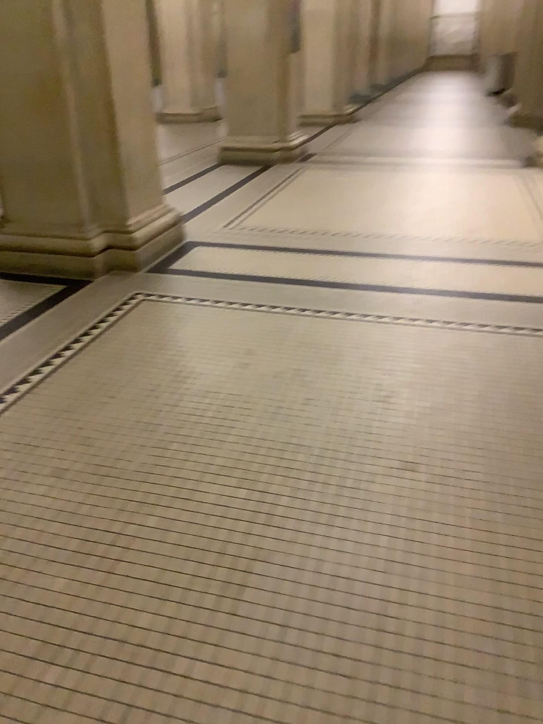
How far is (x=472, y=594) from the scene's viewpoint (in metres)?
1.45

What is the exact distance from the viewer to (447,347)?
2615mm

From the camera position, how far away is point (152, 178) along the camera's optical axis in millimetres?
3689

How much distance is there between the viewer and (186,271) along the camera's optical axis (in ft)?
11.8

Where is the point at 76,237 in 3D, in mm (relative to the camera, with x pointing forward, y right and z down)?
(3617, -1172, -704)

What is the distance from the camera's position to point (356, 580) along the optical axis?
4.91 ft

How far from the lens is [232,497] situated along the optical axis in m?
1.79

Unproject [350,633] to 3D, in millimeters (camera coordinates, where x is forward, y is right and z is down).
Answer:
(1360, 183, 635)

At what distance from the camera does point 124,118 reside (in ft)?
11.2

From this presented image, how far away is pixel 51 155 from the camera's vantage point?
3482 mm

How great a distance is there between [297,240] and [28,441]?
98.7 inches

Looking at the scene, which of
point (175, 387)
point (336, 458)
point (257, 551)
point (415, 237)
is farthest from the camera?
point (415, 237)

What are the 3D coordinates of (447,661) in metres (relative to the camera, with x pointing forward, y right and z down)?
(1.29, 0.38, 0.66)

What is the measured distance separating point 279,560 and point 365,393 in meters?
0.89

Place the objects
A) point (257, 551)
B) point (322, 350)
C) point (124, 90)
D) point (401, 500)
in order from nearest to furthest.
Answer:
point (257, 551)
point (401, 500)
point (322, 350)
point (124, 90)

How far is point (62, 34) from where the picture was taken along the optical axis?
313cm

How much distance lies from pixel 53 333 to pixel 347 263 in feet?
5.81

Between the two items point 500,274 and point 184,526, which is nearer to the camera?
point 184,526

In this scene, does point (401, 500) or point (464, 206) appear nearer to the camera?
point (401, 500)

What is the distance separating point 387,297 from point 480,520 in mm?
1687

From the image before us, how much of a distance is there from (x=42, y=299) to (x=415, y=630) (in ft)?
8.78

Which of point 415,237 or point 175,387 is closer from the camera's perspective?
point 175,387

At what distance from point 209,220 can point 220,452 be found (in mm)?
2872
